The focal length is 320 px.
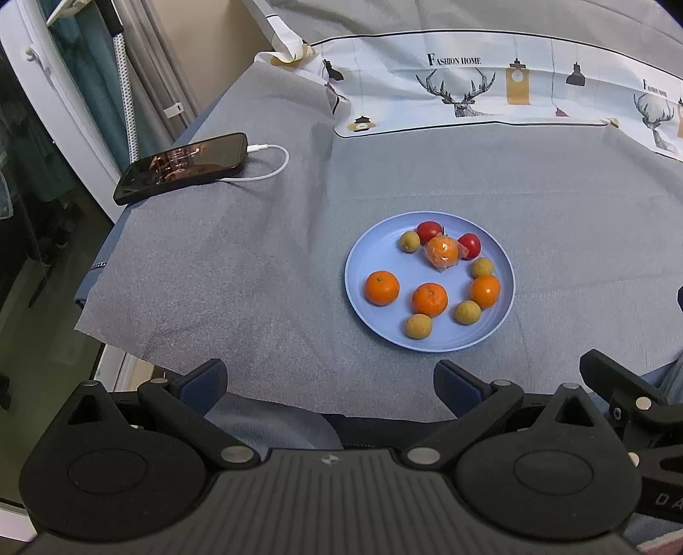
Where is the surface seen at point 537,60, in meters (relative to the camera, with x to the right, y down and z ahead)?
(0.472, -0.518, 0.477)

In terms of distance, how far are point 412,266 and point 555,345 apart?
0.203m

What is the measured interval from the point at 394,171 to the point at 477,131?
0.221 m

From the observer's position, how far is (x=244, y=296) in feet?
0.903

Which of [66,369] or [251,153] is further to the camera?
[66,369]

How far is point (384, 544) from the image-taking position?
0.037 m

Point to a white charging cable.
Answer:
[287, 158]

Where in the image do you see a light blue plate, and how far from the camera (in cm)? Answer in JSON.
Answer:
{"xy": [367, 260], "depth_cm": 39.1}

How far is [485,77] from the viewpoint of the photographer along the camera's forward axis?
0.553m

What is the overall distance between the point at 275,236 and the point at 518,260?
31.0 cm

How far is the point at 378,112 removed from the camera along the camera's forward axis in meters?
0.636

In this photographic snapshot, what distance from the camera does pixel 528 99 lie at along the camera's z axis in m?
0.561

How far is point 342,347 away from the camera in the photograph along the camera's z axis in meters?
0.323

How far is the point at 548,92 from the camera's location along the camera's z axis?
52.8cm

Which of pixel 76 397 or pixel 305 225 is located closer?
pixel 76 397

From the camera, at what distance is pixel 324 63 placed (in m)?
0.557

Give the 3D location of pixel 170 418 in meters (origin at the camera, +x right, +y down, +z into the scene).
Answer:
(-0.043, 0.035, 0.071)

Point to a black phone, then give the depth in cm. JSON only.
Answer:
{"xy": [181, 166], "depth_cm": 30.8}

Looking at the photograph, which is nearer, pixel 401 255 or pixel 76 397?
pixel 76 397

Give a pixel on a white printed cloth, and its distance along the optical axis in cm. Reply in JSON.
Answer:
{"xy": [491, 89], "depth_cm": 57.1}

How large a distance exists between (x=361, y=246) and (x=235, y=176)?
0.570 ft
